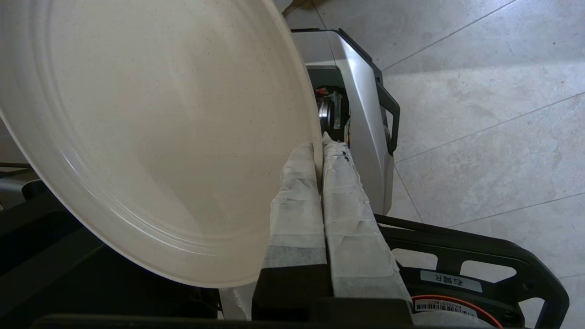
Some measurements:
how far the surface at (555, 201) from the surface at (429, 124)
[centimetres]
Around 49.7 cm.

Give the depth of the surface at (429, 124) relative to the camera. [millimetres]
Around 1017 mm.

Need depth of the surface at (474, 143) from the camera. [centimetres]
Around 99.3 cm.

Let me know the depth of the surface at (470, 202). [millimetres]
Around 1088 mm.

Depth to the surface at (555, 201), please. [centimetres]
Around 98.9 cm.

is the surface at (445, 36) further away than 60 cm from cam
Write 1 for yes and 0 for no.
1

